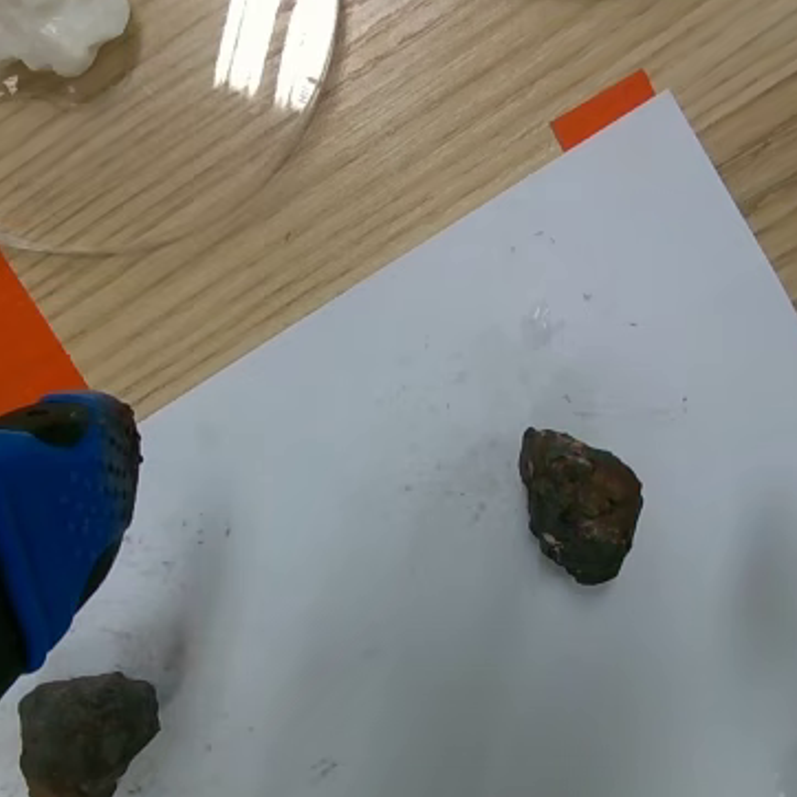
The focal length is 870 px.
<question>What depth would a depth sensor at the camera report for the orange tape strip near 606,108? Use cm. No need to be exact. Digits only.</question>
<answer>16</answer>
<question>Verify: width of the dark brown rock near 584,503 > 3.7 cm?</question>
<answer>no</answer>
